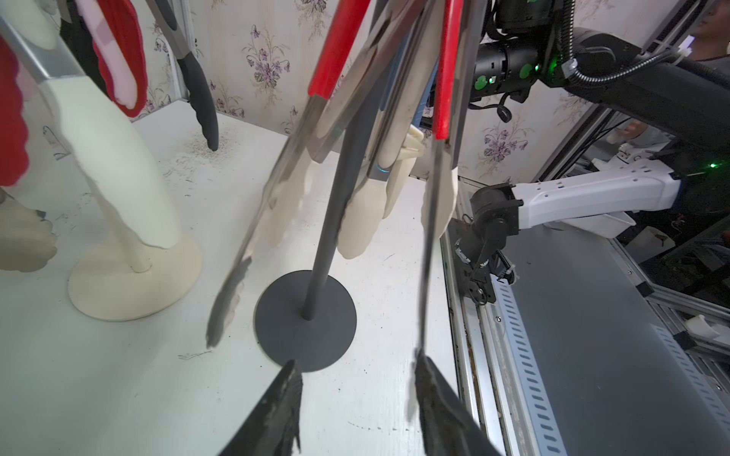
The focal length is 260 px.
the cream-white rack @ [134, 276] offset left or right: left 29.3 centimeters
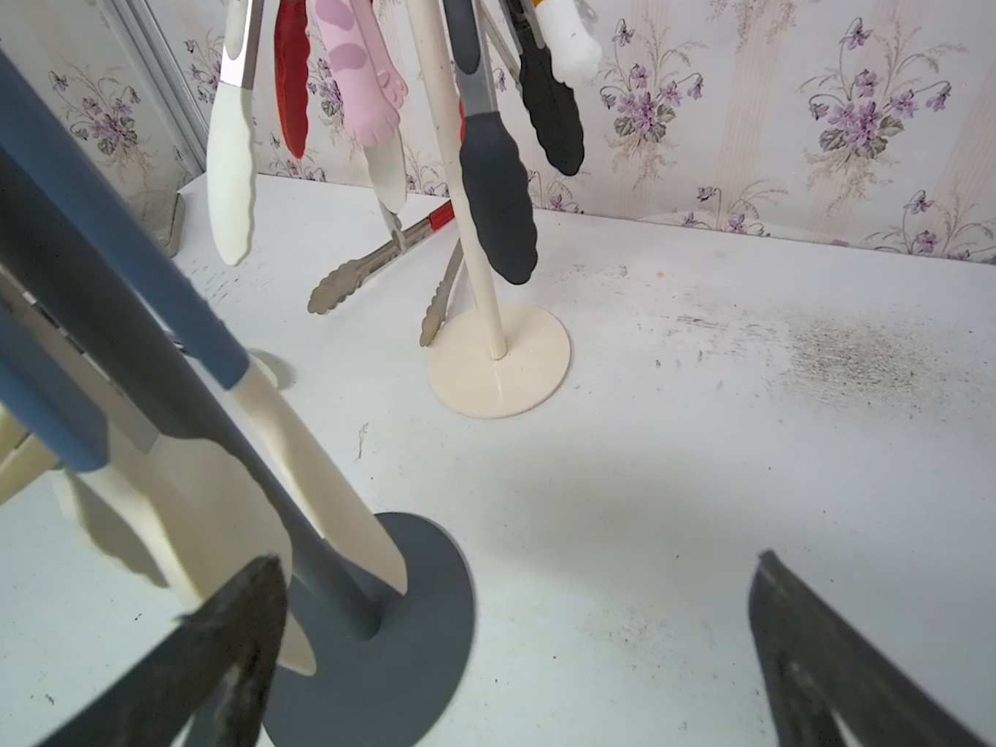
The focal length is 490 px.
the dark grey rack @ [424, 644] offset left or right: left 5.4 centimeters
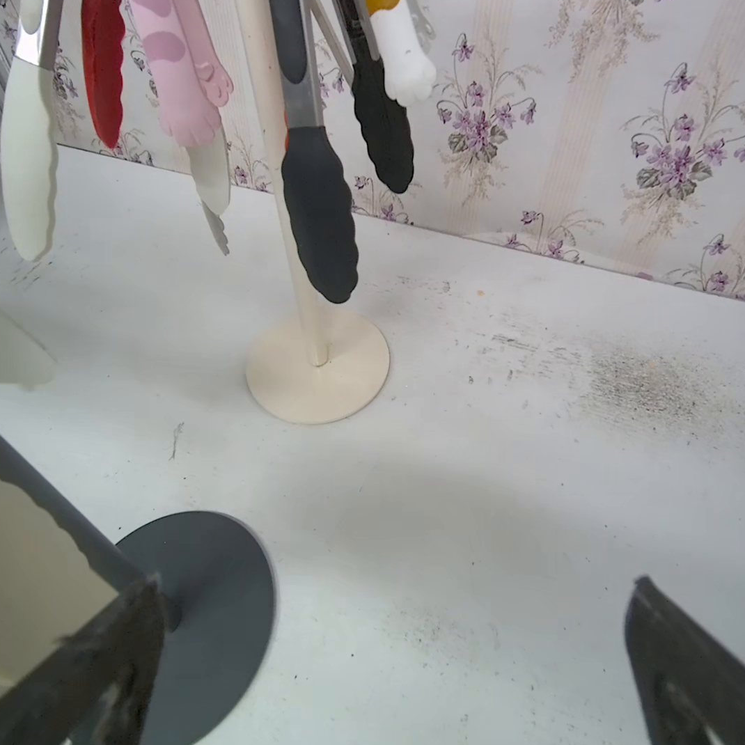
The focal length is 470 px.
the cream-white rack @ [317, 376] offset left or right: left 6.6 centimeters
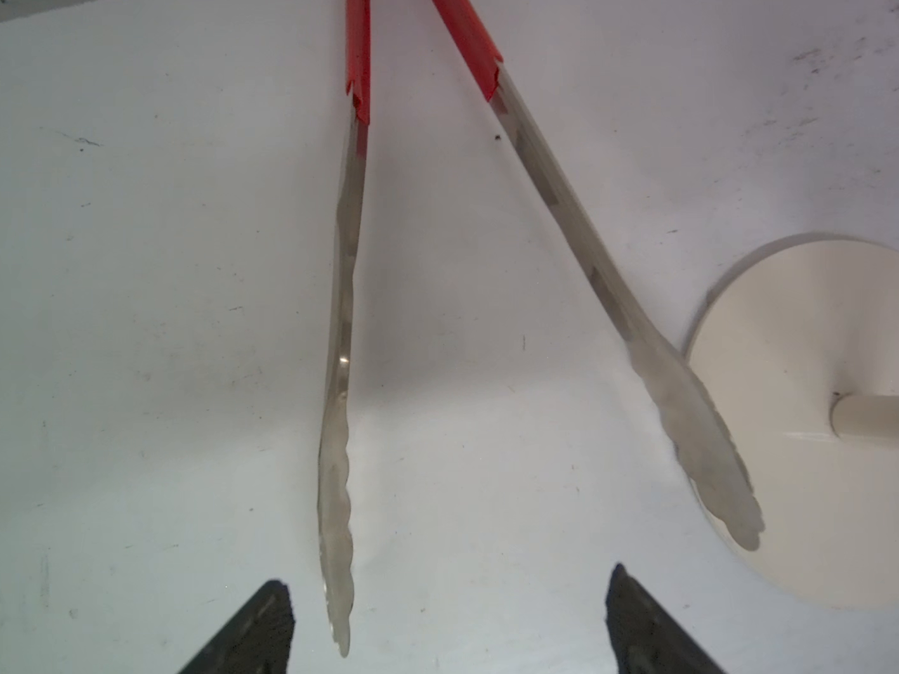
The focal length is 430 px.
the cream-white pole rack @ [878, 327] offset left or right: right 17.8 centimeters
